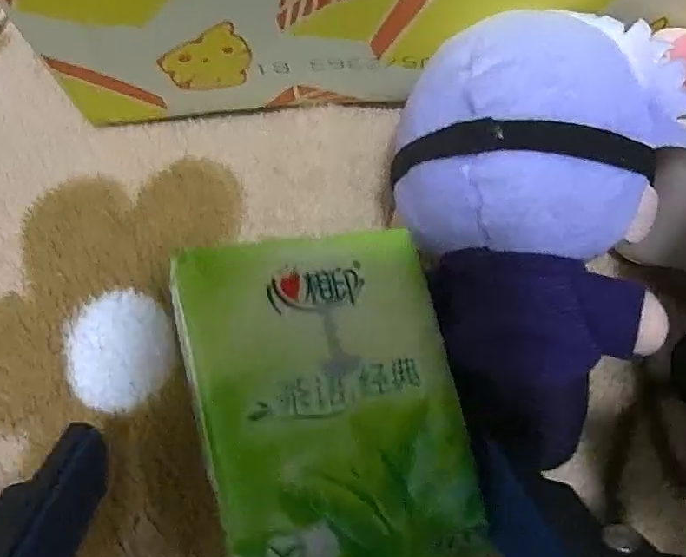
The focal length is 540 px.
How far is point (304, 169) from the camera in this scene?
6.12 inches

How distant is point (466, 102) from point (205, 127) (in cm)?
9.3

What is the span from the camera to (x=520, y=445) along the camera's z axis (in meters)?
0.101

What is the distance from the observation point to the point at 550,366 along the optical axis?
100 mm

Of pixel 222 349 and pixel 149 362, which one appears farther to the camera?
pixel 149 362

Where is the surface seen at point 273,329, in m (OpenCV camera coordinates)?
(-0.013, 0.009, 0.099)

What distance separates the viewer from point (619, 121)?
9.6 cm

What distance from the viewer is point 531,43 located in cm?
10.2

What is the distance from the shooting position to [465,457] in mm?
98

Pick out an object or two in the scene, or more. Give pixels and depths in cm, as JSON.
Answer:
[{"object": "green tissue pack", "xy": [329, 431], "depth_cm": 9.4}, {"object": "purple-haired plush doll", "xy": [522, 181], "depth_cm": 9.8}]

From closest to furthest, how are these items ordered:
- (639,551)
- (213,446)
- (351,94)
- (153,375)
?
(639,551), (213,446), (153,375), (351,94)

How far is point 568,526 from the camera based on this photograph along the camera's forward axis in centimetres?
7.5

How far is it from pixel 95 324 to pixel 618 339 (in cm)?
13.1

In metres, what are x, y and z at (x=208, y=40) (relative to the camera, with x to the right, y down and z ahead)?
(-0.035, -0.064, 0.131)

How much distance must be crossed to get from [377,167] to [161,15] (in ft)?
0.244

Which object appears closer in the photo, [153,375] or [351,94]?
[153,375]

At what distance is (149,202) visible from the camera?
0.154 meters

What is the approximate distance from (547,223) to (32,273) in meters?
0.142
